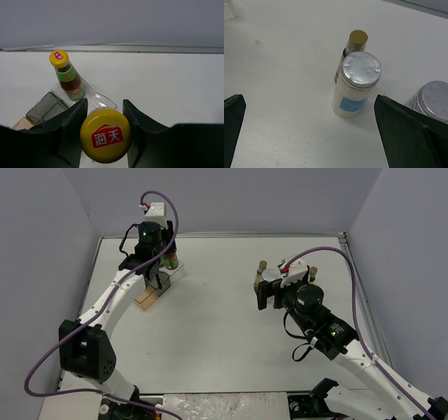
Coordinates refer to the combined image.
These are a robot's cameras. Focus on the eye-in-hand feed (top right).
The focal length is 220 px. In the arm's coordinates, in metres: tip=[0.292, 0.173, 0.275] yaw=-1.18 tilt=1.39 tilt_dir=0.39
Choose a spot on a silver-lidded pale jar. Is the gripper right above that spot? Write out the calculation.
Silver-lidded pale jar: at (355, 83)
Spot straight below the gripper: (308, 159)
Error right in the image ≈ 0.067 m
Error up in the image ≈ 0.081 m
Image right, in the arm's axes = (cos(yaw), sin(yaw)) = (cos(-1.18), sin(-1.18)) = (0.381, -0.925)
Image up, in the arm's axes = (-sin(yaw), cos(yaw)) = (0.925, 0.381)
Move = error right × image right + error up × image up = 0.067 × (0.381, -0.925) + 0.081 × (0.925, 0.381) = (0.100, -0.031) m
Target = tip + move = (0.292, 0.173) + (0.100, -0.031) = (0.392, 0.142) m
Distance to move = √(0.100² + (-0.031)²) = 0.105 m
Lined up (within 0.02 m)? 0.105 ≥ 0.02, so no
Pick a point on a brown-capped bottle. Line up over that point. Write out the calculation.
Brown-capped bottle: at (356, 41)
Spot straight below the gripper: (308, 159)
Error right in the image ≈ 0.074 m
Error up in the image ≈ 0.148 m
Image right, in the arm's axes = (cos(yaw), sin(yaw)) = (cos(-1.18), sin(-1.18)) = (0.381, -0.925)
Image up, in the arm's axes = (-sin(yaw), cos(yaw)) = (0.925, 0.381)
Move = error right × image right + error up × image up = 0.074 × (0.381, -0.925) + 0.148 × (0.925, 0.381) = (0.165, -0.012) m
Target = tip + move = (0.292, 0.173) + (0.165, -0.012) = (0.457, 0.161) m
Distance to move = √(0.165² + (-0.012)²) = 0.165 m
Lined up to begin with (within 0.02 m)? 0.165 ≥ 0.02, so no
